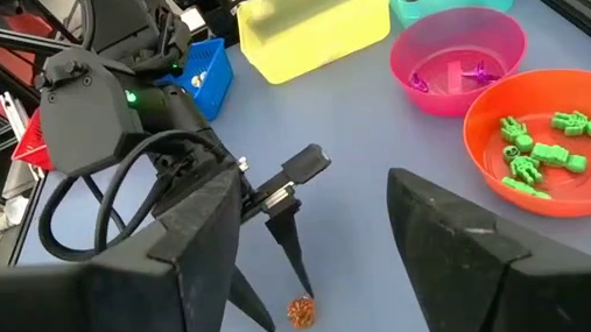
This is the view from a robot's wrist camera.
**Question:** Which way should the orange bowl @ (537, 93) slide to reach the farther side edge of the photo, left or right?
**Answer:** left

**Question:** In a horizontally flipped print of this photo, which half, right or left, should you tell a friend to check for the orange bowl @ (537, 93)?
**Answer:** left

